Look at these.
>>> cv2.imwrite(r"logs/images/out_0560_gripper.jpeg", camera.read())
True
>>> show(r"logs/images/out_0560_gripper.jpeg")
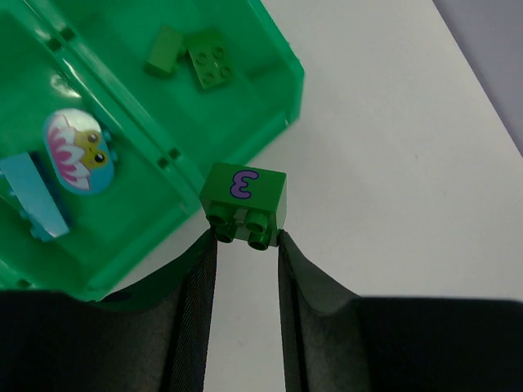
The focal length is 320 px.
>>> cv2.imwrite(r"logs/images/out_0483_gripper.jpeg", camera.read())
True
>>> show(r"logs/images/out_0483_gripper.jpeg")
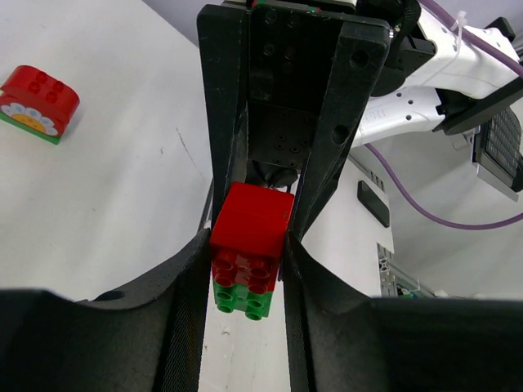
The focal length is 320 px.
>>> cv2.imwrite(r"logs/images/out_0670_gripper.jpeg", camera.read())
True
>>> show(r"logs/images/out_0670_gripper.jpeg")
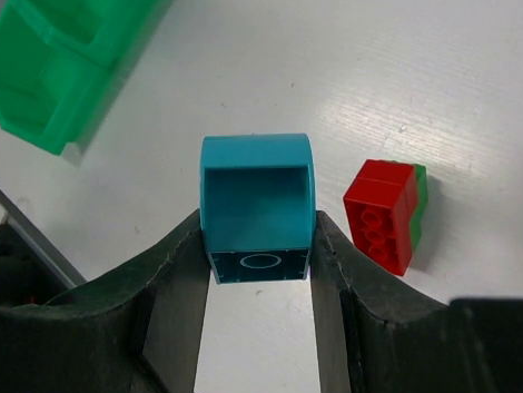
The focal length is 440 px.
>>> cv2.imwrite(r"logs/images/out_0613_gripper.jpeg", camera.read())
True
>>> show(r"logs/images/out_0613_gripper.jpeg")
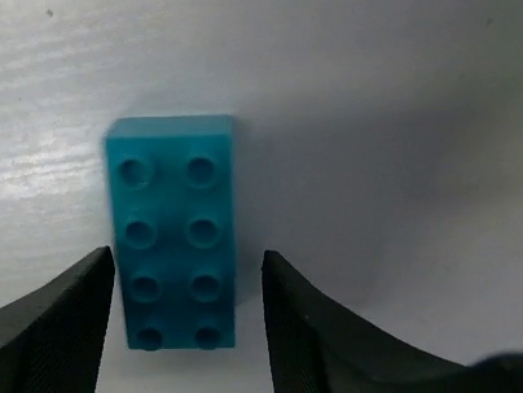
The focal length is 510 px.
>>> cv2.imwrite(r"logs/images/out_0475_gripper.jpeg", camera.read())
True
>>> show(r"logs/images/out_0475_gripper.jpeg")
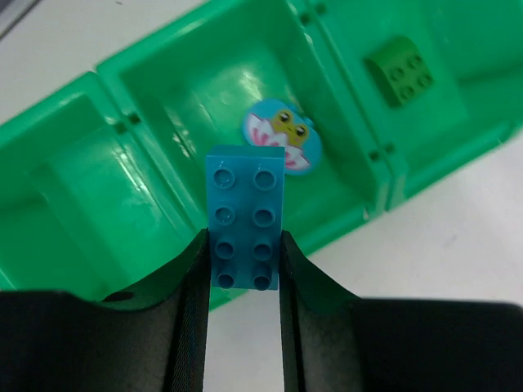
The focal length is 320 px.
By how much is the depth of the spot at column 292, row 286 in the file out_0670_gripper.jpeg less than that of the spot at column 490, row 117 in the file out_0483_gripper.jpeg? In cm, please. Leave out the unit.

5.5

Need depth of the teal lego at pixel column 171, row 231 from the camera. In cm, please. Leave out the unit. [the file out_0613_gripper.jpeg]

12.3

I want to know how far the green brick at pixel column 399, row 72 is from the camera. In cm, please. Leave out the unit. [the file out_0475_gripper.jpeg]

24.0

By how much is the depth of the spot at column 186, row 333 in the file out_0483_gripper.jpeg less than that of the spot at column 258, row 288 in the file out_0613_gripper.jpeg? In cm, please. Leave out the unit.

6.9

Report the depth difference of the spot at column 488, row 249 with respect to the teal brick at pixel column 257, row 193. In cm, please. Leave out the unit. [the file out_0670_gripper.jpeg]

14.6

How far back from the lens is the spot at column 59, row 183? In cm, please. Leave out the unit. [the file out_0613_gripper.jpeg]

14.0

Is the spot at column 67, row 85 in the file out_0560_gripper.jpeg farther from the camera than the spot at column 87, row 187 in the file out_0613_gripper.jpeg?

yes

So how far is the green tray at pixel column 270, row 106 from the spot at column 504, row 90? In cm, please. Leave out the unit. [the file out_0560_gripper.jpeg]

35.4

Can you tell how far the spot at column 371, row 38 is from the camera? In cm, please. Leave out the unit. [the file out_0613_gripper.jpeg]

13.1

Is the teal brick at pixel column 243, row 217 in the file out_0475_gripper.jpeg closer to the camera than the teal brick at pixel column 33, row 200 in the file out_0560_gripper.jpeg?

yes

